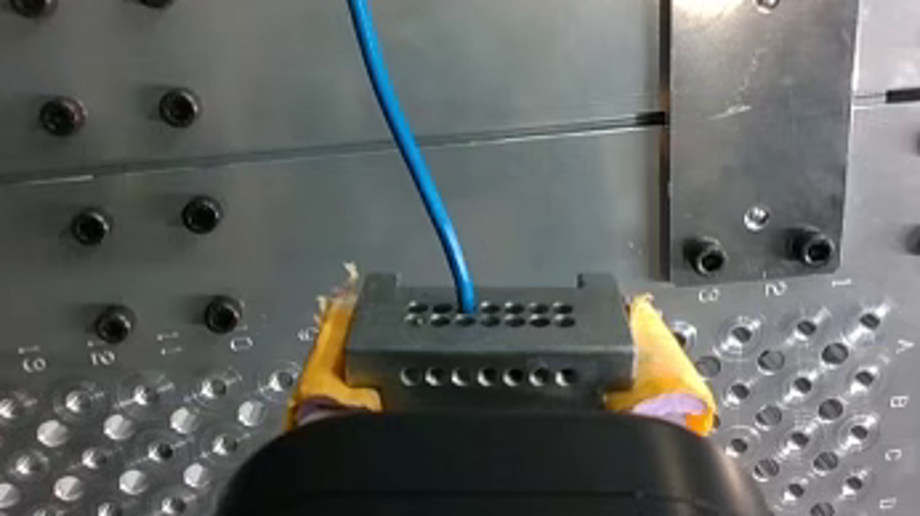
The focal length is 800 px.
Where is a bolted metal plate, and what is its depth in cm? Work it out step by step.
Position in the image: (764, 17)
Edges: (671, 98), (849, 98)
Apparent size = 849 - 671 = 178 px
Real size ~ 4.9 cm
Distance = focal length * real size / apparent size = 800 * 4.9 / 178 = 22.0 cm
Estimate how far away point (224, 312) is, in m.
0.231
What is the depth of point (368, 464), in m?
0.079
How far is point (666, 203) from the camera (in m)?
0.229
